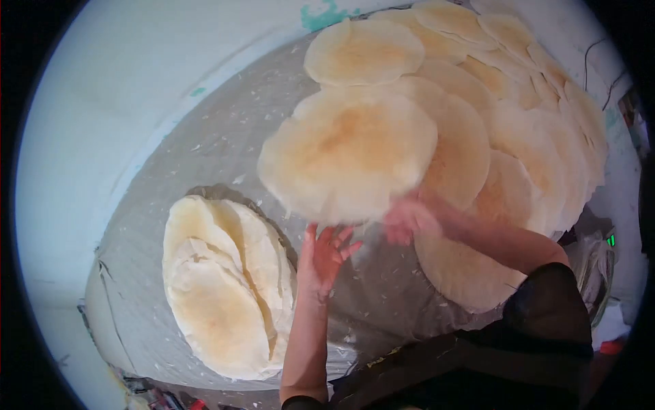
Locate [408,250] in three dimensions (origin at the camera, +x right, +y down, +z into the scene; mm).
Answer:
(150, 92, 408)

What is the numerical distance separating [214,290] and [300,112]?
49.9 centimetres

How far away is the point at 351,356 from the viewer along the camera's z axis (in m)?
0.384

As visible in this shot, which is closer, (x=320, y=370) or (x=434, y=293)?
(x=320, y=370)

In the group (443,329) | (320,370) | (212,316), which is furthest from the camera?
(212,316)

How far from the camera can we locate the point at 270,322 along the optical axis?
410mm

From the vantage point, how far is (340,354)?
0.389 metres

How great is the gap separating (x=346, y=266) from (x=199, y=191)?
0.469 metres

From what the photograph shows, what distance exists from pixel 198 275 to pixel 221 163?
0.318 m

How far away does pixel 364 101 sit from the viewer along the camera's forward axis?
44.9 centimetres

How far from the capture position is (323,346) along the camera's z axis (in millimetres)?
298

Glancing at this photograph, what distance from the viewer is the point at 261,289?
0.424 m

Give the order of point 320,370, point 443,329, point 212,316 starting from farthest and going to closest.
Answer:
point 212,316, point 443,329, point 320,370

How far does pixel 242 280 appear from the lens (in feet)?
1.384

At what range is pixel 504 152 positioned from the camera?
1.215 ft

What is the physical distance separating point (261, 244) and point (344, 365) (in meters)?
0.344

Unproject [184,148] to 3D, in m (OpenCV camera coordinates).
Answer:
(-0.530, -0.200, 0.575)

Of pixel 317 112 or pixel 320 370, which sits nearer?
pixel 320 370

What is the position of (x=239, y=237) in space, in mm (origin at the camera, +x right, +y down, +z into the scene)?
(-228, 76, 460)

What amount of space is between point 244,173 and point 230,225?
140 millimetres

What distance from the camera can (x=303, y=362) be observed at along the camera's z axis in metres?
0.266

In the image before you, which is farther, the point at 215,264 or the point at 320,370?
the point at 215,264

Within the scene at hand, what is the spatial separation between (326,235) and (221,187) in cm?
34.9
